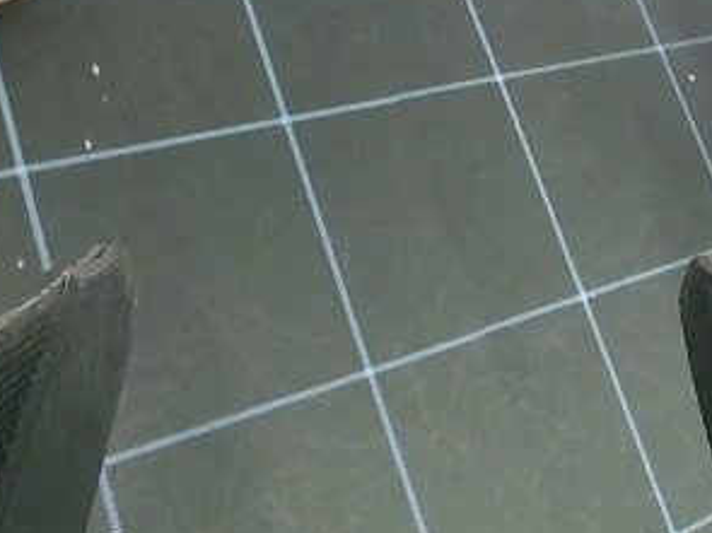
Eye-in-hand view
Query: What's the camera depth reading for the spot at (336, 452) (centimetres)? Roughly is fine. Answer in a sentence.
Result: The spot at (336, 452) lies at roughly 36 cm from the camera.
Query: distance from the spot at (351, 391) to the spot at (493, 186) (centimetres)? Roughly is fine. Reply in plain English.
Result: Straight-line distance, the spot at (351, 391) to the spot at (493, 186): 11 cm.
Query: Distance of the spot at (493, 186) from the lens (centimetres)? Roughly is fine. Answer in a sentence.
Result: The camera is separated from the spot at (493, 186) by 42 cm.
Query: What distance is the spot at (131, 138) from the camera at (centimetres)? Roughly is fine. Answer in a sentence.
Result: Along the camera's viewing axis, the spot at (131, 138) is 37 cm out.
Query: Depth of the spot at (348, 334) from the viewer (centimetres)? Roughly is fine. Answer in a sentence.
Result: In camera coordinates, the spot at (348, 334) has a depth of 38 cm.
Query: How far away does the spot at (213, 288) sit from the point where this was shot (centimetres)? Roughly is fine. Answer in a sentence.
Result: The distance from the camera to the spot at (213, 288) is 36 cm.
